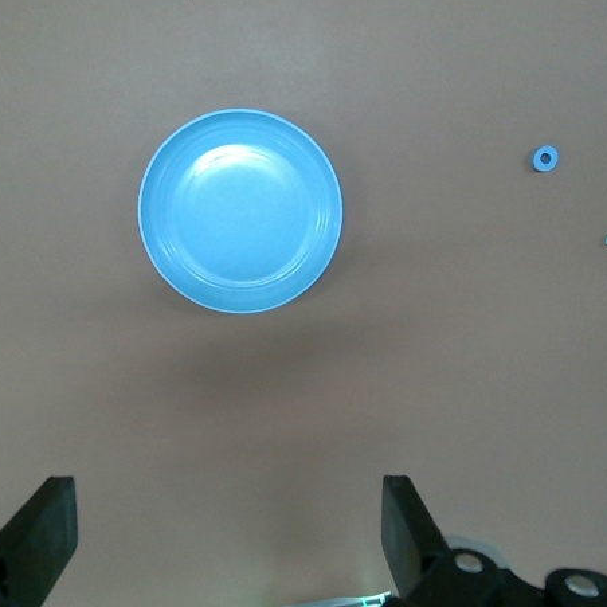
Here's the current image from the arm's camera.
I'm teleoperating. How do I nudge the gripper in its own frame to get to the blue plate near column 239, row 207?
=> 1.4 centimeters left, 11.3 centimeters up, 36.5 centimeters forward
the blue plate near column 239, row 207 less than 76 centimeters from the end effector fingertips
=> yes
